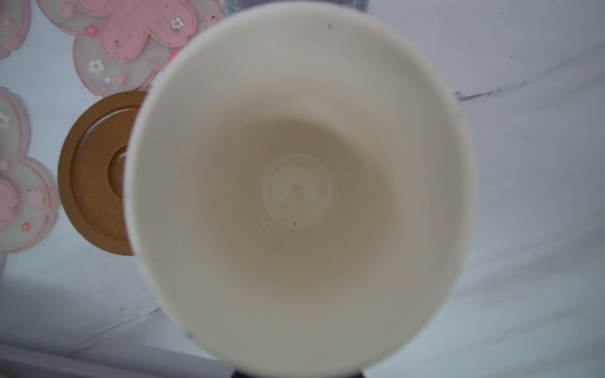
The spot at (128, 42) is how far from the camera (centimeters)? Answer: 16.3 cm
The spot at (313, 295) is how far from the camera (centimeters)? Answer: 7.7 cm
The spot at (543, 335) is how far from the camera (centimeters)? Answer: 15.1 cm
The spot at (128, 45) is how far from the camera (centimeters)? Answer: 16.3 cm
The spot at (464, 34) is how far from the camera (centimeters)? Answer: 16.0 cm
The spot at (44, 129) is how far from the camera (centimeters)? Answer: 16.3 cm
